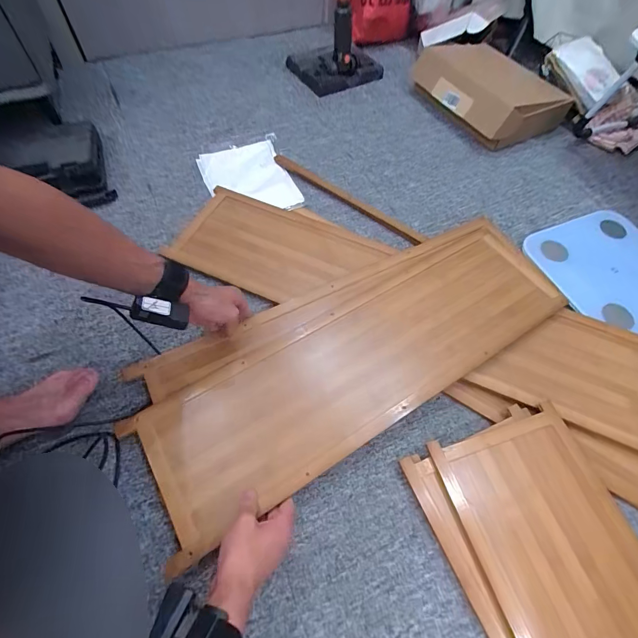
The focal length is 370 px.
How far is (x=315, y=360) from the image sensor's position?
0.630m

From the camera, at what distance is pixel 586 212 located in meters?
0.901

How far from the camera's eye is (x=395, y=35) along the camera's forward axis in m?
1.320

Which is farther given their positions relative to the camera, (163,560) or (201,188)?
(201,188)

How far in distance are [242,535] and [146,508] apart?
19.3 cm

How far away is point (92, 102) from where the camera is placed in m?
0.923

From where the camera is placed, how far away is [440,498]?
540 mm

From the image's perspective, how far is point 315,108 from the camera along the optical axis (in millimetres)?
1030

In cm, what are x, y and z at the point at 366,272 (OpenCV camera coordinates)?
(9.4, -9.1, 72.9)

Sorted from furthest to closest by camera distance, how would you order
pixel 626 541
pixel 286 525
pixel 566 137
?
pixel 566 137 → pixel 626 541 → pixel 286 525

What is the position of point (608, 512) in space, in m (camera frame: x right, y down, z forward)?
(0.433, 0.289, 0.549)

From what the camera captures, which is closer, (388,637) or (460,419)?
(388,637)

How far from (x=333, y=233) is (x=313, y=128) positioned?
0.378m

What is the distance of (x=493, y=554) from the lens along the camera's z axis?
1.682 feet

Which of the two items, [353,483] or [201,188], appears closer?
[353,483]

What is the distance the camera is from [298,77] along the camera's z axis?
1.085 meters

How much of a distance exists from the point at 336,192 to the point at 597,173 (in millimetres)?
718

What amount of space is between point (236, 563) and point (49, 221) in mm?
411

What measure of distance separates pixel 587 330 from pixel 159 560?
0.795 metres

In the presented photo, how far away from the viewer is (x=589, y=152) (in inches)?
40.65

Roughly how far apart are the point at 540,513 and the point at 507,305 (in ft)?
1.148

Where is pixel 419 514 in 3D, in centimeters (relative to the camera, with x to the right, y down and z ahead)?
(15.0, 29.0, 54.7)

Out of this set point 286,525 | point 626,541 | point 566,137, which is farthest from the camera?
point 566,137
